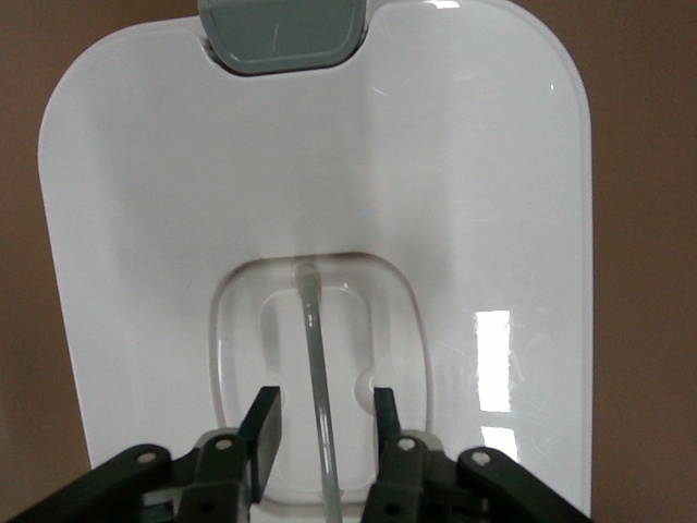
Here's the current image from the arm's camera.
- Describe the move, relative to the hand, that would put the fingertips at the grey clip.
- Getting the fingertips onto the grey clip requires moving 2 centimetres to the left, 15 centimetres up and 1 centimetre forward.
